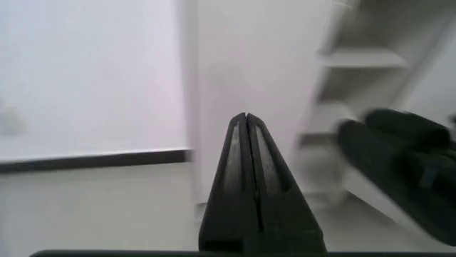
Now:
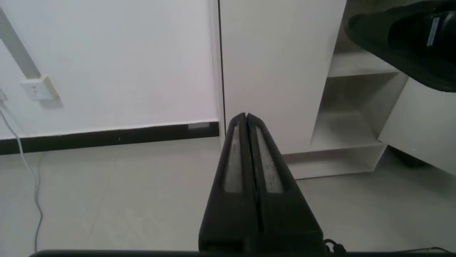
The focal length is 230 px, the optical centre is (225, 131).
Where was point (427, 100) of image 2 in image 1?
hidden
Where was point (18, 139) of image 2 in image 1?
out of view
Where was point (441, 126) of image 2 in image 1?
hidden
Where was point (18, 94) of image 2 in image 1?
out of view
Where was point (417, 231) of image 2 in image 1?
out of view
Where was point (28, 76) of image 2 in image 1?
out of view
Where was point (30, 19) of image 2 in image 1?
out of view
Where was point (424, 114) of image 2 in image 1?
hidden
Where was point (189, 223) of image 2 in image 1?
hidden
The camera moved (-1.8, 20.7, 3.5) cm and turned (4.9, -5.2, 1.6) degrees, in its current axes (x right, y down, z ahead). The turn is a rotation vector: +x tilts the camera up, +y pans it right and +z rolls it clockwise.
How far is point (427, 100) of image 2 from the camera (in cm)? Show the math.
Match in image 1: hidden, so can't triangulate
Depth by eye ≈ 56.5 cm
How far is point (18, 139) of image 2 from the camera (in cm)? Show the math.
Match in image 1: out of view, so can't triangulate
Depth by eye ≈ 82.1 cm
